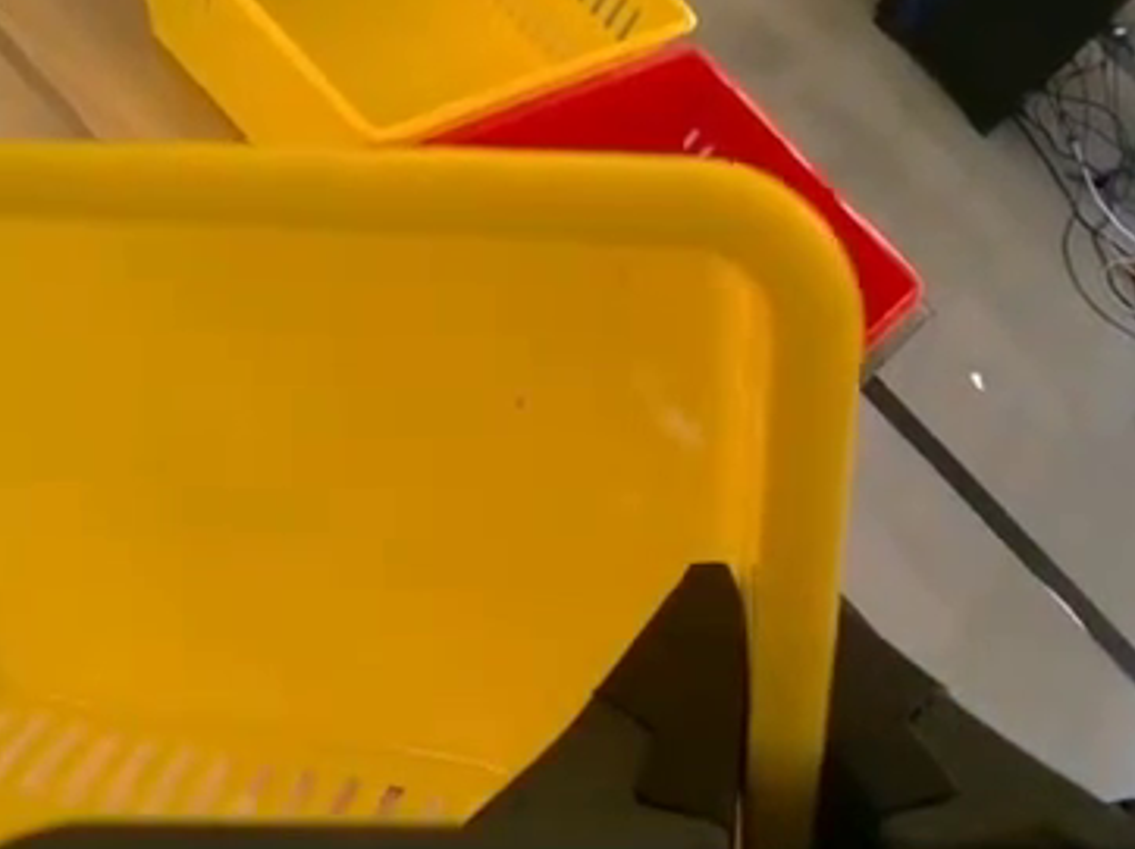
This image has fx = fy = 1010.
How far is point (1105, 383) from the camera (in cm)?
234.5
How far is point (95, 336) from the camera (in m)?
0.15
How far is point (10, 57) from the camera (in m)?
0.29
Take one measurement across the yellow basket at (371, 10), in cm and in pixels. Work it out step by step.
True size ~ 17.4 cm
Edges: (152, 17), (691, 17)
Size in pixels = 691 - 152 = 539 px
